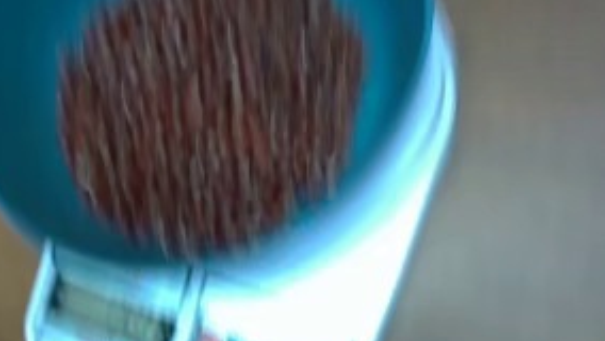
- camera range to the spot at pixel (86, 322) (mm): 298
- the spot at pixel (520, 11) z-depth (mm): 318
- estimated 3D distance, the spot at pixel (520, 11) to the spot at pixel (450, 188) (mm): 81
